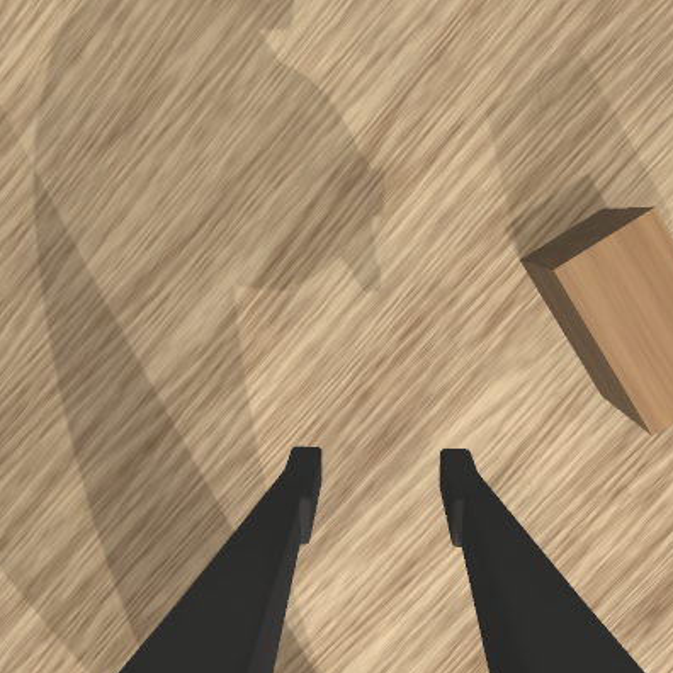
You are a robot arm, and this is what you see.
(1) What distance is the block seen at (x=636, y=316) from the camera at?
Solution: Estimated at 0.183 m.
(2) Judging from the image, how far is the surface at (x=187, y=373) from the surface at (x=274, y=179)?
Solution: Just about 0.093 m.
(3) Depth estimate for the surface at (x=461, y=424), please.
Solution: Its depth is about 0.243 m.
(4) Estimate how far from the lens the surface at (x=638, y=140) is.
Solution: Depth: 0.210 m.
